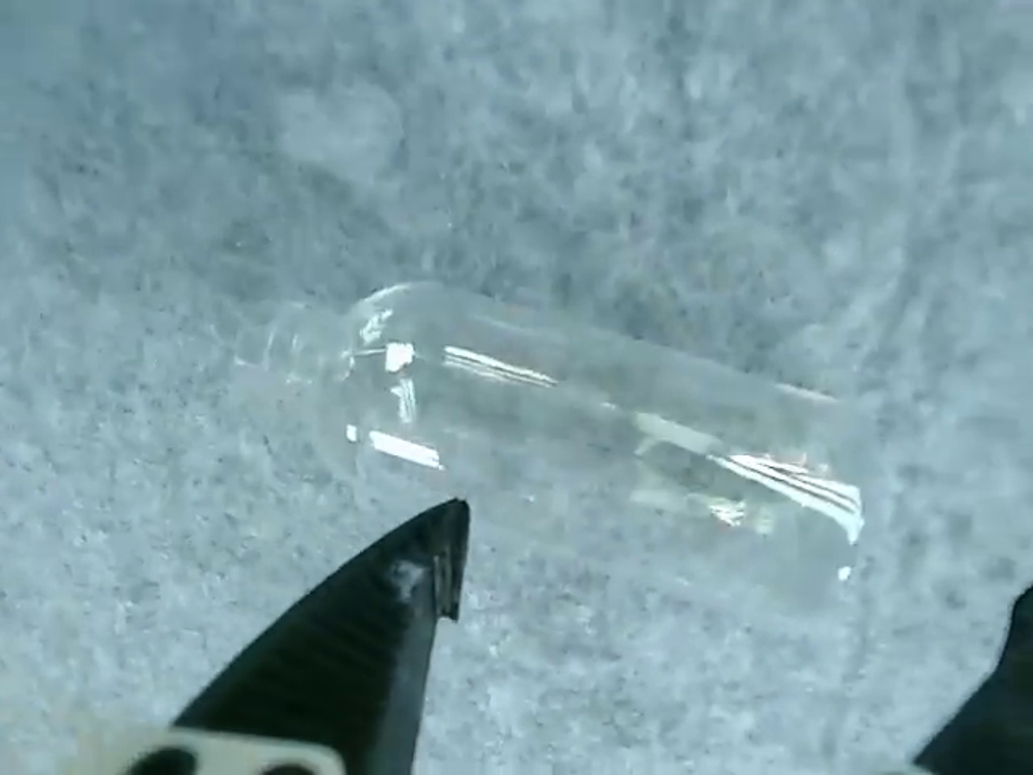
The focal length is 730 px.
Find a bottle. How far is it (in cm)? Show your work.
Pixel: (636, 456)
Opposite edges: (241, 337), (863, 527)
Apparent size = √((863 - 241)² + (527 - 337)²) = 650 px
Actual size ≈ 13.8 cm
Depth = focal length · actual size / apparent size = 730 · 13.8 / 650 = 15.5 cm
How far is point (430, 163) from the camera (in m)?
0.139
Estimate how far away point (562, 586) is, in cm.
16.7
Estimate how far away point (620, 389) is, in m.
0.149
